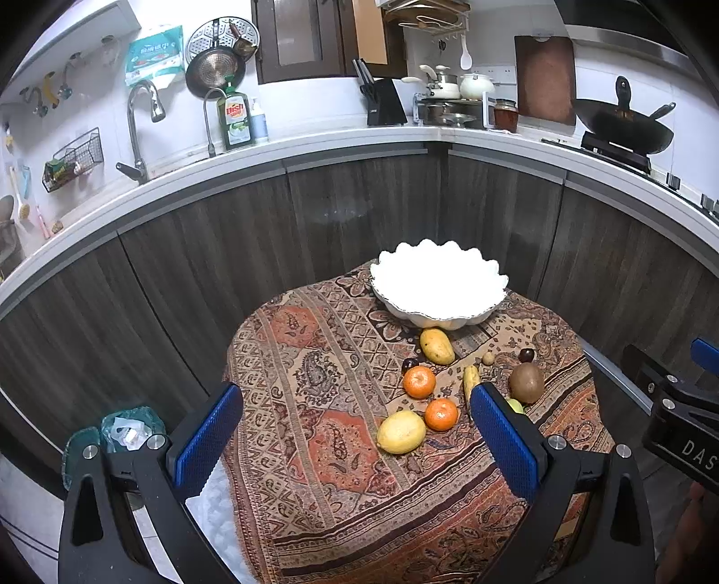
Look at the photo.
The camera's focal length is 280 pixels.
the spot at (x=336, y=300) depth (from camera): 0.598 metres
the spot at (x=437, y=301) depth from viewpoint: 0.565 metres
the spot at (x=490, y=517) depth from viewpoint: 0.231 metres
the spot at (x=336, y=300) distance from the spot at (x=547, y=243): 0.493 metres
